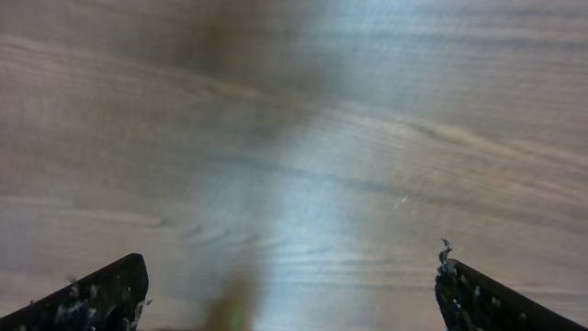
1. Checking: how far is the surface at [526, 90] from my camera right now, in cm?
about 25.5 cm
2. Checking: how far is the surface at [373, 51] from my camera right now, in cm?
about 24.4 cm
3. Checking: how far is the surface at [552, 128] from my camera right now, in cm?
about 26.9 cm
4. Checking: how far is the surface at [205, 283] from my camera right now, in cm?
about 36.3 cm
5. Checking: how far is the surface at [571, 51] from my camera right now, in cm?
about 24.1 cm
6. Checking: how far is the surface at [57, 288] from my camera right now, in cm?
about 37.4 cm
